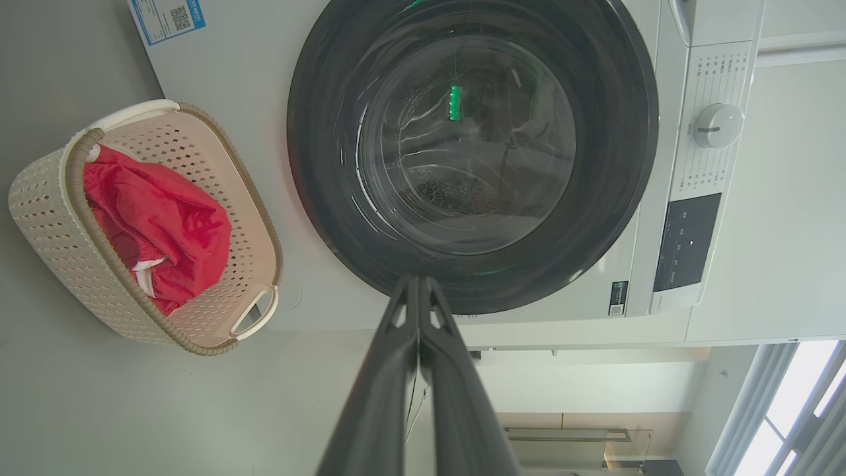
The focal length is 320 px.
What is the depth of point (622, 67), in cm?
30.4
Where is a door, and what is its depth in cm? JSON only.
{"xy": [472, 152], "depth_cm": 41.9}
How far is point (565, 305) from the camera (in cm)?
43.3
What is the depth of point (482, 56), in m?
0.358
